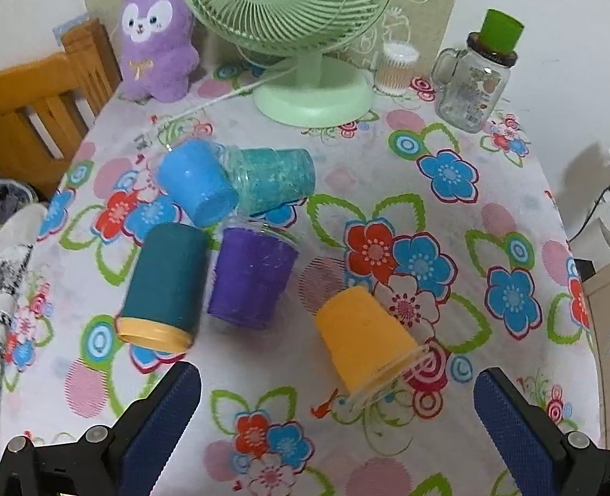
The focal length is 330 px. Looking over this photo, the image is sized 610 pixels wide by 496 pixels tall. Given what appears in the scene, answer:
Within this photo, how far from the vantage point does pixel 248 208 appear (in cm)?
30.3

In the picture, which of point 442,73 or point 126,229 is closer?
point 126,229

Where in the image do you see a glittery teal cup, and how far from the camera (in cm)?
[273,178], 30.3 cm

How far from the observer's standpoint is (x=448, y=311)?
0.977ft

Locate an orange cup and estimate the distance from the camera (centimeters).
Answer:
(364, 339), 22.7 centimeters

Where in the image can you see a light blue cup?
[195, 180]

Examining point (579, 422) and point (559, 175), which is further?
point (559, 175)

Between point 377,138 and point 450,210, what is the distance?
0.135 metres

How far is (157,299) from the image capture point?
0.805ft

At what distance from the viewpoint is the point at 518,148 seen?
423mm

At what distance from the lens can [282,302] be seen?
30.2 centimetres

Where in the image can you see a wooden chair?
(26,110)

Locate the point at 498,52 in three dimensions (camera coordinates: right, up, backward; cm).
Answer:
(23.5, 25.4, -31.2)

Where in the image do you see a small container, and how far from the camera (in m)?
(397, 67), 0.416 m

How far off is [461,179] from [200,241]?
12.46 inches

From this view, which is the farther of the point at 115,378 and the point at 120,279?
the point at 120,279

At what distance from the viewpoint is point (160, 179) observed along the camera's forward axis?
0.314 meters

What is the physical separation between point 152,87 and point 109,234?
23.8 centimetres

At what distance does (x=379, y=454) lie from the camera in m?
0.236

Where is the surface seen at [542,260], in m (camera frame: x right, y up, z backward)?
(0.288, -0.011, -0.328)

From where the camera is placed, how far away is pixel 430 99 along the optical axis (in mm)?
461

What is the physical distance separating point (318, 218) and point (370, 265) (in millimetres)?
74

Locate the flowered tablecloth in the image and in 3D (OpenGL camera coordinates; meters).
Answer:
[493, 196], at (0.239, 0.069, -0.370)
